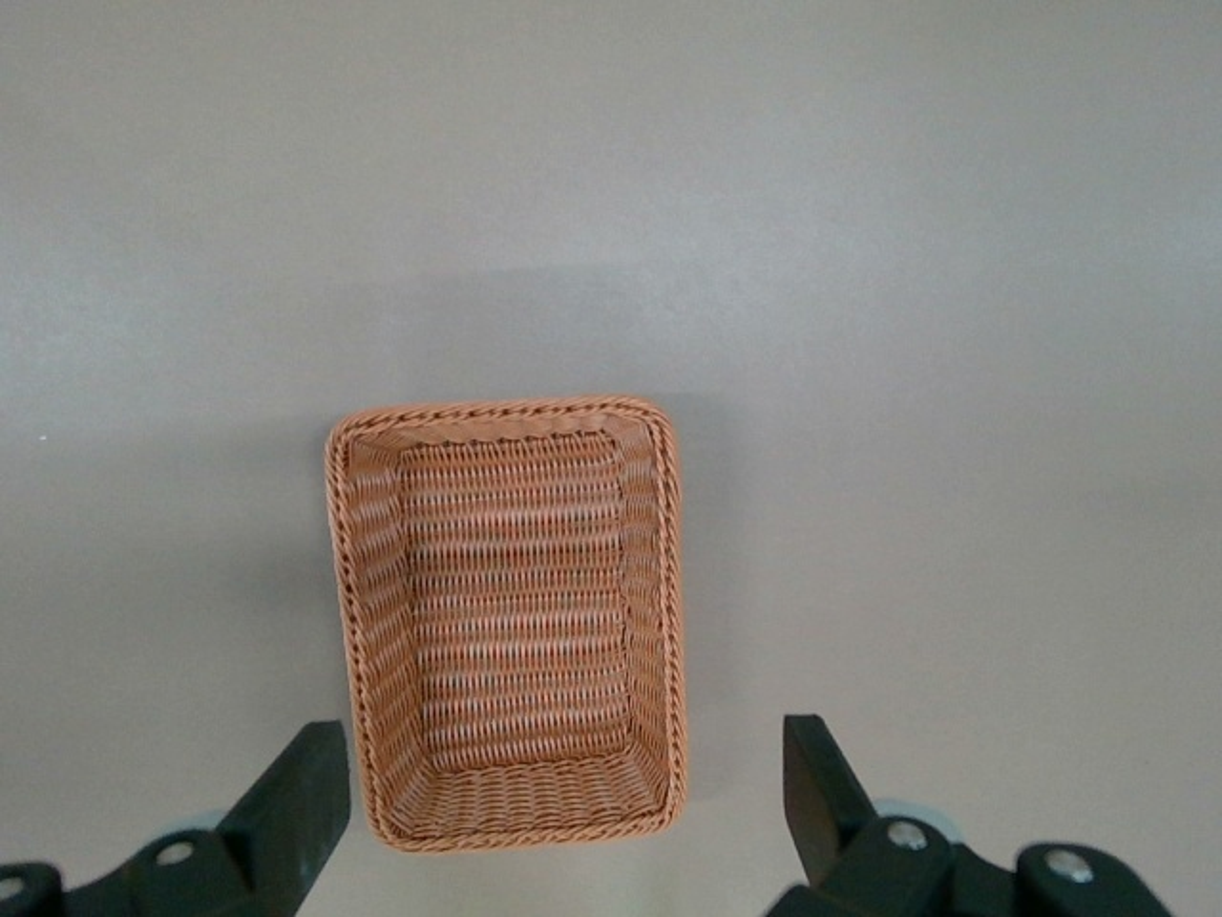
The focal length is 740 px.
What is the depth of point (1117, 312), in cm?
57.1
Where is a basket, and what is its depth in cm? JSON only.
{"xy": [506, 530], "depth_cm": 57.5}
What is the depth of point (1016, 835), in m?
0.643
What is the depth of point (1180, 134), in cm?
55.1
